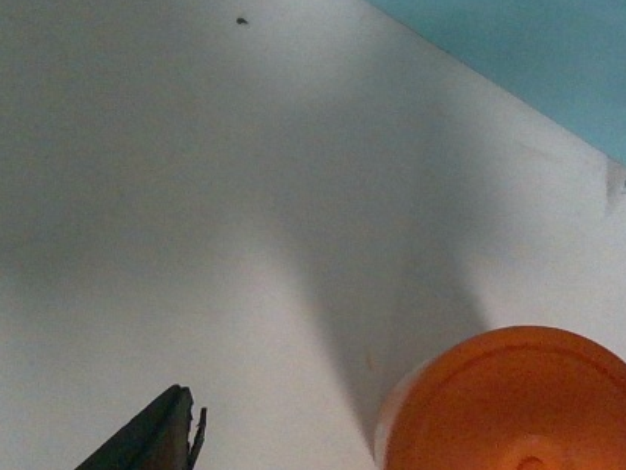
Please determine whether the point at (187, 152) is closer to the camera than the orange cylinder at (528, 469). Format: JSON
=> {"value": false}
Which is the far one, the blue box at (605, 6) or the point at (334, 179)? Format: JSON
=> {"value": "point at (334, 179)"}
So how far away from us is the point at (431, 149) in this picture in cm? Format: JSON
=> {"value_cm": 18.7}
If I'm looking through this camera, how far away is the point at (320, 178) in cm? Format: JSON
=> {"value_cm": 18.6}
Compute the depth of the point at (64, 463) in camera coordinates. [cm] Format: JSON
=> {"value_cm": 16.8}
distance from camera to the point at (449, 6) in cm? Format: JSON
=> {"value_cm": 16.5}
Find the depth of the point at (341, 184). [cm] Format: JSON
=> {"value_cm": 18.5}
